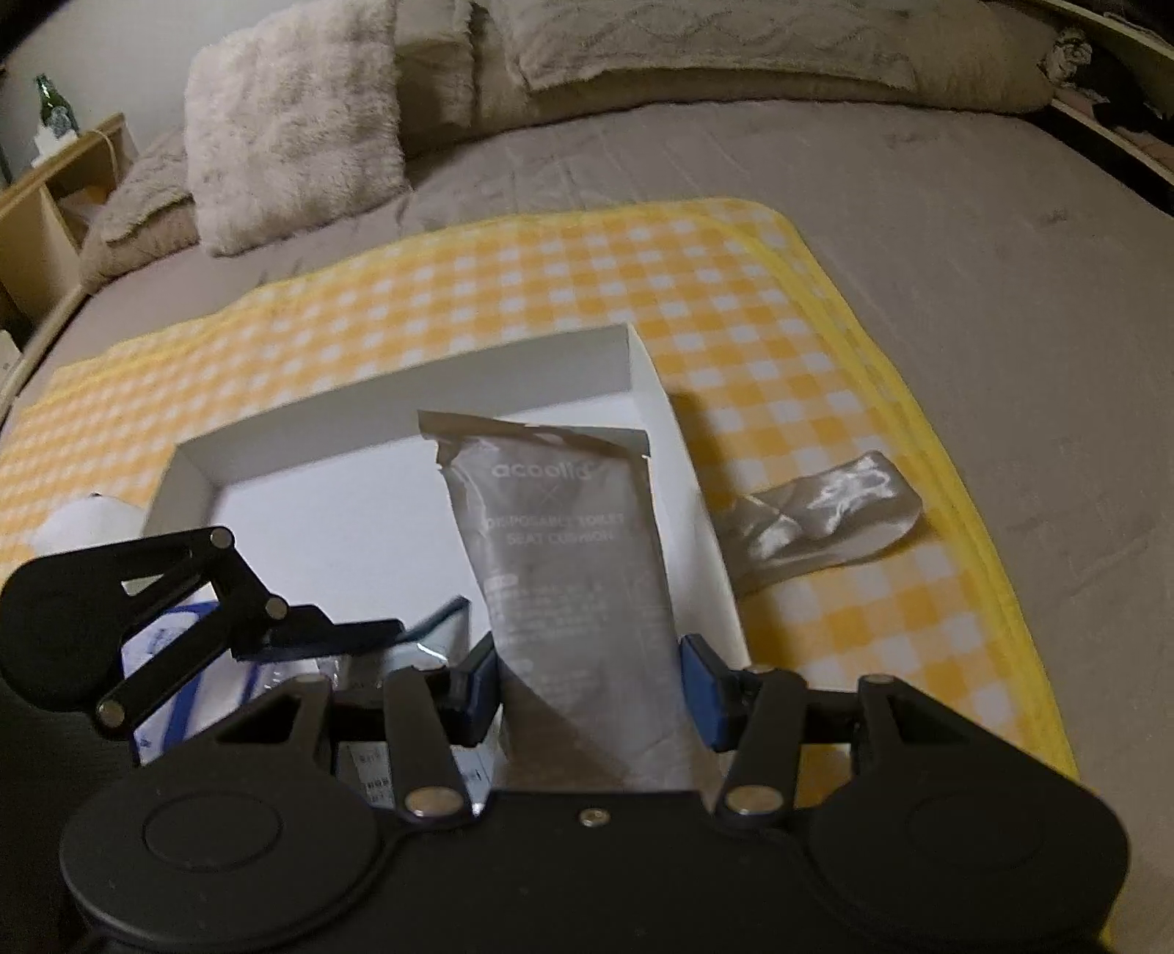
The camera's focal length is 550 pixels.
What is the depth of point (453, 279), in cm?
42.3
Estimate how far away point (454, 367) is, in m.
0.29
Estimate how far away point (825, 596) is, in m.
0.24
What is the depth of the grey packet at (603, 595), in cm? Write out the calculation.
Physical size ~ 4.4 cm
Endpoints: (488, 620), (667, 582)
Size in pixels = sqrt((667 - 488)**2 + (620 - 582)**2) = 183 px
Distance from the camera = focal length * physical size / size in pixels = 550 * 4.4 / 183 = 13.2 cm
